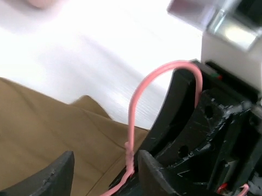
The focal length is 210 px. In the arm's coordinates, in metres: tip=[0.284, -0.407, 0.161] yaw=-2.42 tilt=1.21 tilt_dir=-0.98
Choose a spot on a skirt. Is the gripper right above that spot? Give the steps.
Skirt: at (15, 124)
Where the gripper would land: (70, 172)
Gap right in the picture ≈ -0.073 m
Gap up in the picture ≈ 0.051 m
Picture right, in the arm's axes = (cos(yaw), sin(yaw)) = (cos(-2.42), sin(-2.42)) = (-0.751, -0.661)
Picture up, in the arm's axes = (-sin(yaw), cos(yaw)) = (0.661, -0.751)
Move = gap right * picture right + gap up * picture up = -0.073 * (-0.751, -0.661) + 0.051 * (0.661, -0.751) = (0.089, 0.010) m
Goal = tip + move = (0.284, -0.407) + (0.089, 0.010) = (0.373, -0.397) m
Distance to move = sqrt(0.089^2 + 0.010^2) = 0.090 m
Lined up (within 0.02 m)? 0.090 >= 0.02, so no
